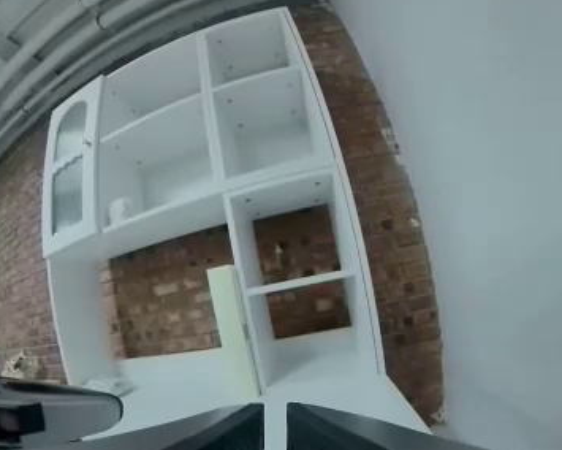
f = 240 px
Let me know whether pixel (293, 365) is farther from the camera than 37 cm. yes
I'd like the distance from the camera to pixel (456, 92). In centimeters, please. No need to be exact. Around 50 cm.
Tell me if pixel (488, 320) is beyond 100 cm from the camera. no
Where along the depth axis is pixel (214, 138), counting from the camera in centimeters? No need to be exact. About 64 cm.
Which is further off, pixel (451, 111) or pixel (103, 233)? Pixel (103, 233) is deeper.
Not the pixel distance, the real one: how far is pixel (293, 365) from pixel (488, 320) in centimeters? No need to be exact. I'd say 55 cm.
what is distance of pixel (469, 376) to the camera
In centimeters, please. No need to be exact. 51 cm, roughly.
